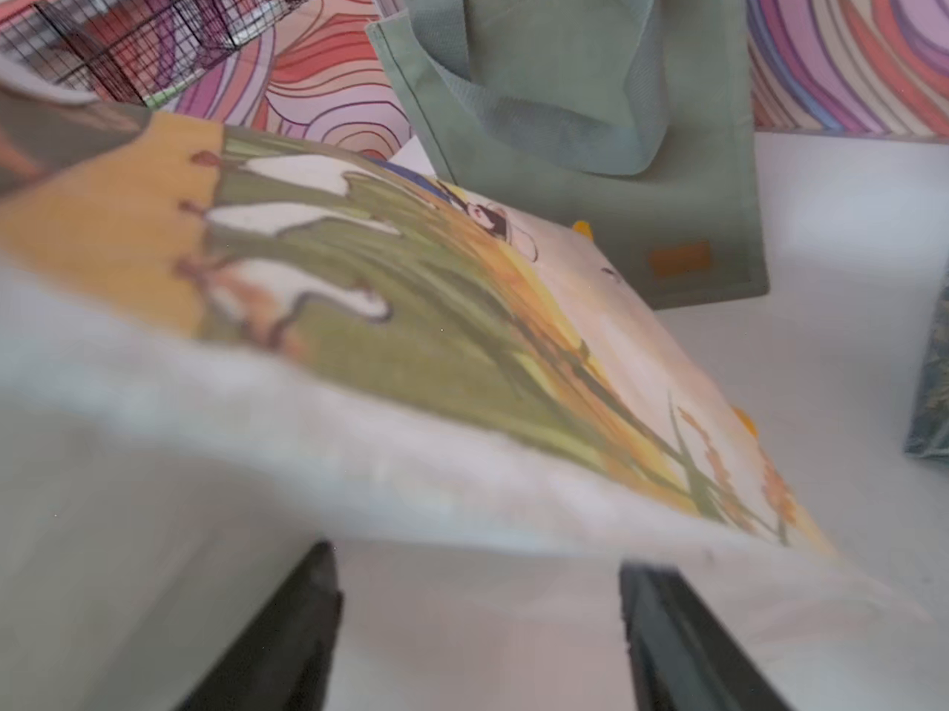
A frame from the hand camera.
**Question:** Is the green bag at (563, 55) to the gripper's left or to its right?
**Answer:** Right, that's it.

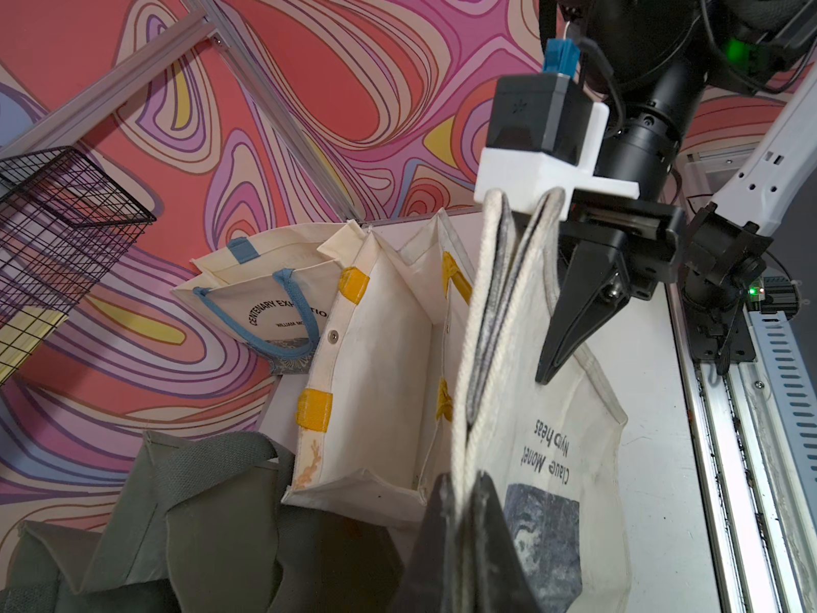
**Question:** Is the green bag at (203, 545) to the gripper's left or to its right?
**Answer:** Left, that's it.

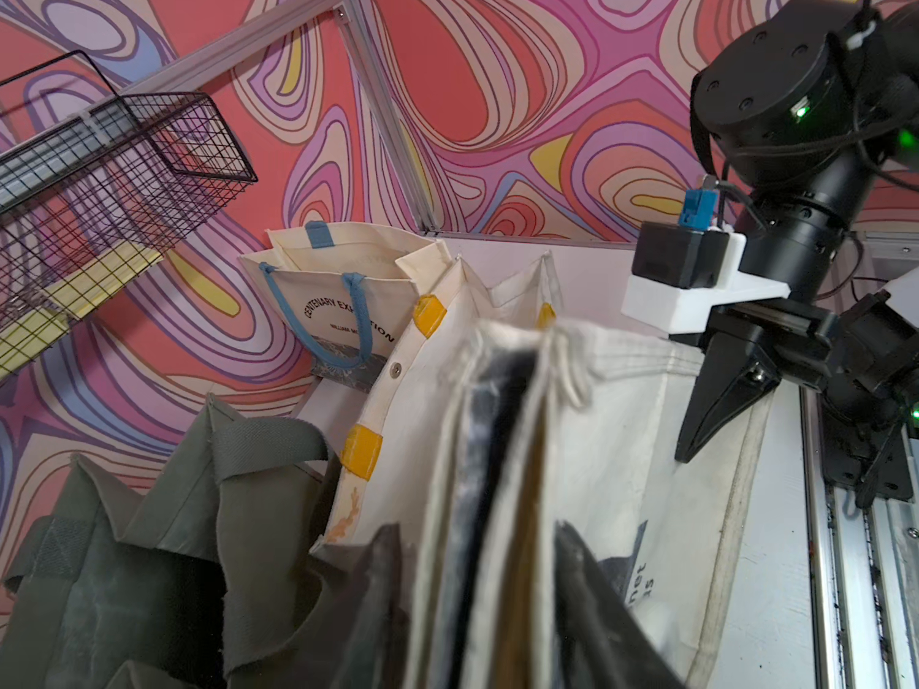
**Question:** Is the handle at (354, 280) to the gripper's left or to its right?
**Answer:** Left, that's it.

